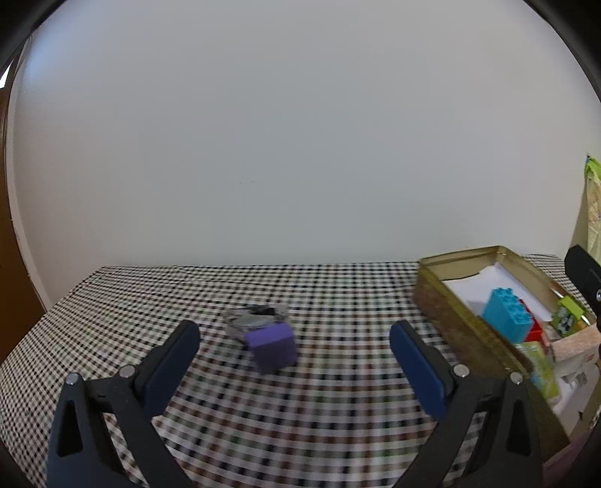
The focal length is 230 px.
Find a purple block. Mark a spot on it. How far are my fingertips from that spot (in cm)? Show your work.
Where the fingertips would meet: pixel (296, 315), depth ≈ 13.1 cm
Purple block: pixel (272, 344), depth ≈ 18.3 cm
Ahead = object depth − fingertip depth = 18.3 − 13.1 = 5.2 cm
Right of the fingertips ≈ -2.0 cm
Down from the fingertips ≈ 4.0 cm
Straight-line distance = √(ahead² + right² + down²) = √(5.2² + (-2.0)² + 4.0²) = 6.9 cm
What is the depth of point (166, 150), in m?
0.334
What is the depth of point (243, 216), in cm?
37.2
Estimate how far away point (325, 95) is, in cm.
27.6
